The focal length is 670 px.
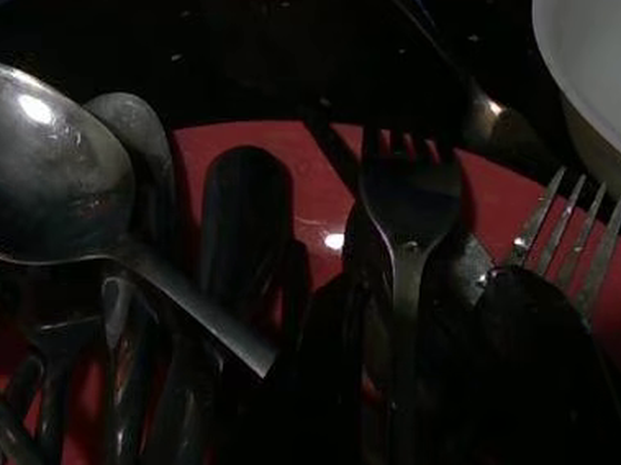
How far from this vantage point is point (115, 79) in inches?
9.62

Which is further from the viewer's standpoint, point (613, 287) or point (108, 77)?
point (108, 77)

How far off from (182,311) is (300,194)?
46 millimetres

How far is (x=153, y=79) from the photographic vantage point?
0.797ft

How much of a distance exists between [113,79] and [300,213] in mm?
110

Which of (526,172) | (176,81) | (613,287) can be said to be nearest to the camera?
(613,287)

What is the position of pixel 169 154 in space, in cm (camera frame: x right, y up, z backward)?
(-3.5, 2.0, -17.4)

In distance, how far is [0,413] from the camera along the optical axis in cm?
12.8

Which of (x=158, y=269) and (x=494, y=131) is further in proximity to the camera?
(x=494, y=131)

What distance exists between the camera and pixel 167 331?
0.144 metres

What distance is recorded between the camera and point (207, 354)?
0.140 m

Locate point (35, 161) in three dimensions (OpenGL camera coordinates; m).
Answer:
(-0.064, 0.017, -0.165)

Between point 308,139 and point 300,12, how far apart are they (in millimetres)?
106

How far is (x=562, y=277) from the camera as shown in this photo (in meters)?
0.147

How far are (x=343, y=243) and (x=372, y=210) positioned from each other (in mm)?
23

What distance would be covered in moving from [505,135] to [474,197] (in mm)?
50

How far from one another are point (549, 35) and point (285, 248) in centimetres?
8.5

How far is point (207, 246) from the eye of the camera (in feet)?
0.518

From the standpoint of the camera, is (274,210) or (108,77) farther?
(108,77)

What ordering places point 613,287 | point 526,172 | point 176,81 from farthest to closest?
point 176,81
point 526,172
point 613,287

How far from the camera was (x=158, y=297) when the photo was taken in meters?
0.148

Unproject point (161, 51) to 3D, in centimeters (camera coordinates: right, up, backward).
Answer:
(-5.4, 6.7, -25.3)

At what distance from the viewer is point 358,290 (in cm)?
10.2
